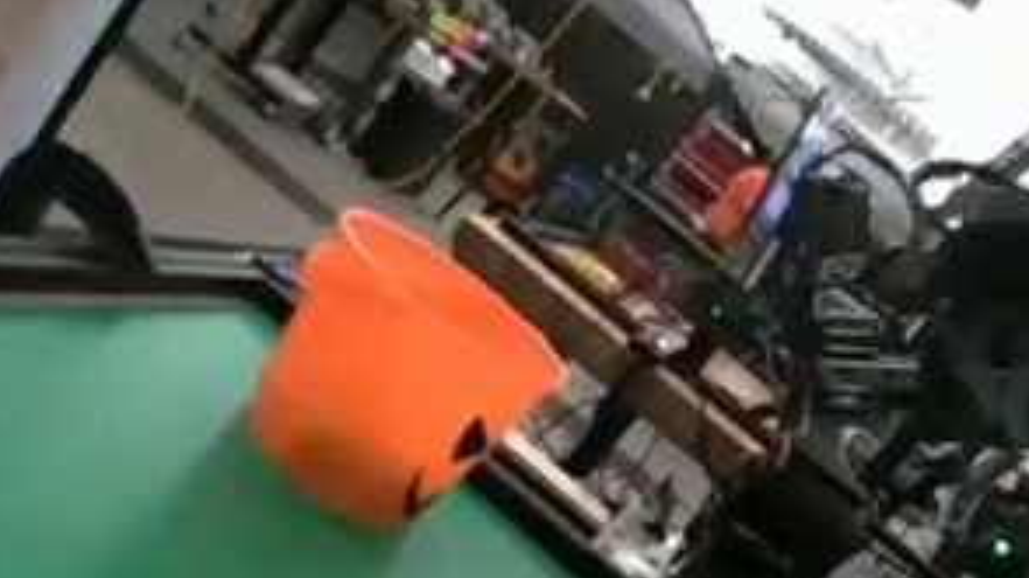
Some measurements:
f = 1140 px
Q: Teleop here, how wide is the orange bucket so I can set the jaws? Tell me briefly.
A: 11.7 centimetres, roughly.
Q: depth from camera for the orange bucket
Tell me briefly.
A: Close to 54.1 centimetres.
